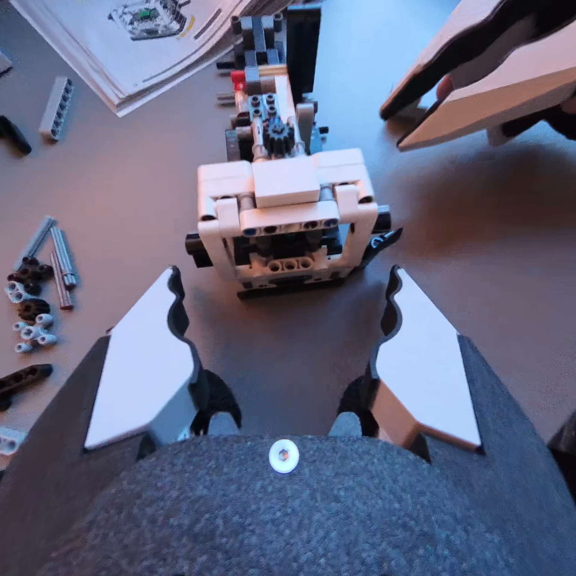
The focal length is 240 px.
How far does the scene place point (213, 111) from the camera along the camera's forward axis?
0.187 meters

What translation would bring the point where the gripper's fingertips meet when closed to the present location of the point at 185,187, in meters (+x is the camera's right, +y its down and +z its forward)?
(-0.072, -0.056, 0.017)

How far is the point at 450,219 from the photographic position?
0.165 m

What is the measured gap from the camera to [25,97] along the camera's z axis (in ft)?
0.616

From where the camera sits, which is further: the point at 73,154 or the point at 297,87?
the point at 73,154

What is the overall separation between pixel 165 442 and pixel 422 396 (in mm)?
68

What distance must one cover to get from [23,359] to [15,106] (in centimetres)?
19.4

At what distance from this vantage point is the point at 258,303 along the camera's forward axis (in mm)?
149

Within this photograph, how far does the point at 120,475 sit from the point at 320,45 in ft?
0.975

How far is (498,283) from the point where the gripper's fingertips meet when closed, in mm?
135

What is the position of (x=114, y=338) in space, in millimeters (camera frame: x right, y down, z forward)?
(-59, 17, 82)

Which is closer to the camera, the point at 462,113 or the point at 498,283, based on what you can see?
the point at 462,113

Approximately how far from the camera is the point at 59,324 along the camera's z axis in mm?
145

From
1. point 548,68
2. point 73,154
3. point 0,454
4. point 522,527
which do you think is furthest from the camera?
point 73,154

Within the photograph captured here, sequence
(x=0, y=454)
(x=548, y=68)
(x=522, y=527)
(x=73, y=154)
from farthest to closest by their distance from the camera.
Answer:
(x=73, y=154)
(x=0, y=454)
(x=548, y=68)
(x=522, y=527)

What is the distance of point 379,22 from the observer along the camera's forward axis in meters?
0.213

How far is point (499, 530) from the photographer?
0.043 metres

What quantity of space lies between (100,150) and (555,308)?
324 mm

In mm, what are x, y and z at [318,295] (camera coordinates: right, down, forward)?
(19, 5, 151)

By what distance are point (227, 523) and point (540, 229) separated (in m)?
0.233

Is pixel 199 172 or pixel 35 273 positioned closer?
pixel 199 172

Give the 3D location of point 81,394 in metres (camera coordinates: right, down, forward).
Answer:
(-0.056, 0.029, 0.065)

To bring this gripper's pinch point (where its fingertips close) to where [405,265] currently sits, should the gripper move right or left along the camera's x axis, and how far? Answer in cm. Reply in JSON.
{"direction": "right", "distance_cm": 7.6}

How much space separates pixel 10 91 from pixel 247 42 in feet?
0.643

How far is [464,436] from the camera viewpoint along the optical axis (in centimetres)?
5.7

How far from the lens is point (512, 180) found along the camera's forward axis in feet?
0.569

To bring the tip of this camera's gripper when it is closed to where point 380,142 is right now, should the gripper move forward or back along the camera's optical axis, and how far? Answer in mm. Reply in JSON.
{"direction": "forward", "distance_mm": 28}
